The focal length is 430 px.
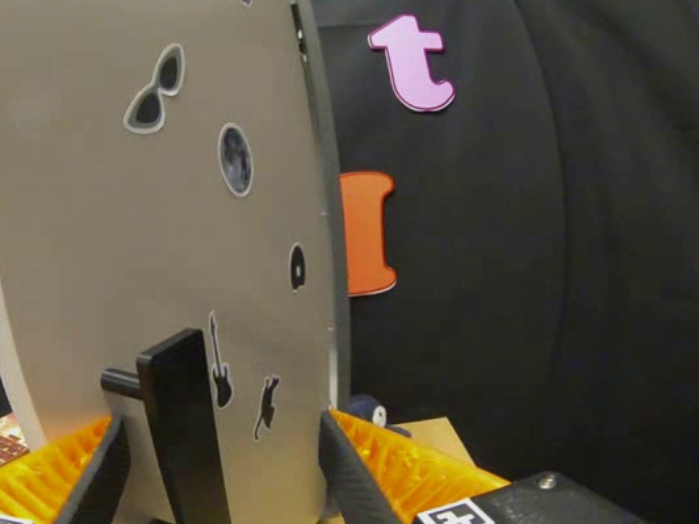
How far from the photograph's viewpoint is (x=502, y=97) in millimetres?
931

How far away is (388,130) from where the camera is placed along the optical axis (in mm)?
927

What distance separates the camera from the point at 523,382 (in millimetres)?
1020

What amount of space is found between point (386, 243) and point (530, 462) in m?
0.868

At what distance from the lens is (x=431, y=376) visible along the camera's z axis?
1006 mm

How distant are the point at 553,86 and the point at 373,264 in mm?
703

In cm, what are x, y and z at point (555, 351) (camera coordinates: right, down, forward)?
(55.1, 26.0, 101.1)

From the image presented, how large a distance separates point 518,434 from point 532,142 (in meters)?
0.848

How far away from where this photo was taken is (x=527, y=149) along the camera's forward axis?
37.21 inches

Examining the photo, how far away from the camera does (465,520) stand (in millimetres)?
77

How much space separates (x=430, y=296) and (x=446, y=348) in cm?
15.3

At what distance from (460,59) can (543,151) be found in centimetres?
31.5

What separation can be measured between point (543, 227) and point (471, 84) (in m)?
0.414

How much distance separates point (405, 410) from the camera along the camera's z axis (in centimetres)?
101.6

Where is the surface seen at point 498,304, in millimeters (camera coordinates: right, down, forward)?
(363, 114, 989)

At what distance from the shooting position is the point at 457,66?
3.015 feet

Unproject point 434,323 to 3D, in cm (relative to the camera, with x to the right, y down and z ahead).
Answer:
(20.3, 16.2, 98.9)

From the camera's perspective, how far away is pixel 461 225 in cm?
96.0
